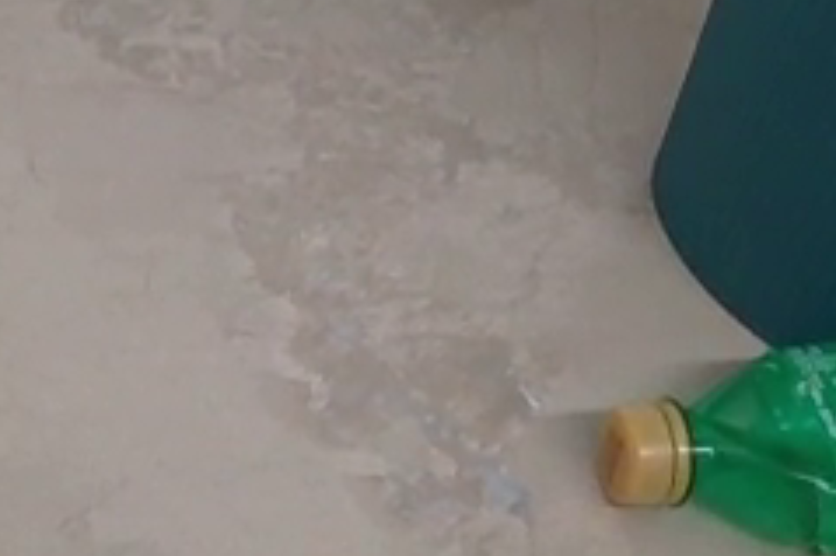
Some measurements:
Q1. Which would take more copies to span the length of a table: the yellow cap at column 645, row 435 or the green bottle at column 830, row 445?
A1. the yellow cap

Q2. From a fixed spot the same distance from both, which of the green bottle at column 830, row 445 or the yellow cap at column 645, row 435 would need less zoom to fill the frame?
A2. the green bottle

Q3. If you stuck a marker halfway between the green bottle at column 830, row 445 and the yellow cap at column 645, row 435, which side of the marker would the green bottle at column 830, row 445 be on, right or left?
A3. right

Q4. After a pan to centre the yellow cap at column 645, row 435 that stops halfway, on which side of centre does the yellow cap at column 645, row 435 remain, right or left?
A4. right

